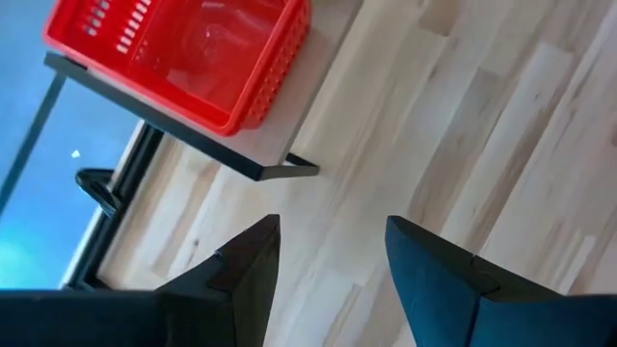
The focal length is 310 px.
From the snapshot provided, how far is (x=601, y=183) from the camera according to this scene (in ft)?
1.030

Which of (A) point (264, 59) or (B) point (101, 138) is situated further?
(B) point (101, 138)

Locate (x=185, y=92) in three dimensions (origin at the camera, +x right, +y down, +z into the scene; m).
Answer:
(-0.098, -0.066, 0.244)

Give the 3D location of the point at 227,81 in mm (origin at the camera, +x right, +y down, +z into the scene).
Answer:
(-65, -74, 242)

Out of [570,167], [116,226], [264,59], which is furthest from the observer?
[116,226]

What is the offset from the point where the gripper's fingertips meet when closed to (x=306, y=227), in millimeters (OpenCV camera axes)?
(-16, 42, 262)

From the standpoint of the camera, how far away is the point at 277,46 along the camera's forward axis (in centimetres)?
17.1

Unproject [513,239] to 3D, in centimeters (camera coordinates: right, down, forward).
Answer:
(21.3, 6.6, 32.6)

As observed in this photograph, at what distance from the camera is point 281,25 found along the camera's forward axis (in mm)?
166

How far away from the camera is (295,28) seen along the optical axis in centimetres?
19.2

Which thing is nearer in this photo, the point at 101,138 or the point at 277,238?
the point at 277,238

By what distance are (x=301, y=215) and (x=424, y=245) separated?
296 millimetres

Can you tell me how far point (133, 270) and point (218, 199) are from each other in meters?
0.155

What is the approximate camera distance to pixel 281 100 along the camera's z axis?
0.229 m

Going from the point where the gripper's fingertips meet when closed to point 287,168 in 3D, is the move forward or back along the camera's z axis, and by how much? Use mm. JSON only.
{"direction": "forward", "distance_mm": 141}

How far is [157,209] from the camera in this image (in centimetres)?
41.3

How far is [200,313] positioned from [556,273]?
1.282ft

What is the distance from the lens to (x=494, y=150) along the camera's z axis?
33.6 cm

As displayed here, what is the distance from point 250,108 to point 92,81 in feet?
0.458

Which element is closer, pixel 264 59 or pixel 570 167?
pixel 264 59

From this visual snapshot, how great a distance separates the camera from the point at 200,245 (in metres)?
0.397

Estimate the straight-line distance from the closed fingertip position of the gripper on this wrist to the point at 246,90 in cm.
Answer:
9.8

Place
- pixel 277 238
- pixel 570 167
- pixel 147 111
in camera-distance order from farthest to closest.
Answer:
1. pixel 570 167
2. pixel 147 111
3. pixel 277 238

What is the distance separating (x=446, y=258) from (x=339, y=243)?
29.4 cm

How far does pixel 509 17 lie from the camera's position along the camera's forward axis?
1.123ft

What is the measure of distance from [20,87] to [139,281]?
6.082 feet

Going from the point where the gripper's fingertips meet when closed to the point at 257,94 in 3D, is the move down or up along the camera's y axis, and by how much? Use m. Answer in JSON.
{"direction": "up", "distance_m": 0.067}
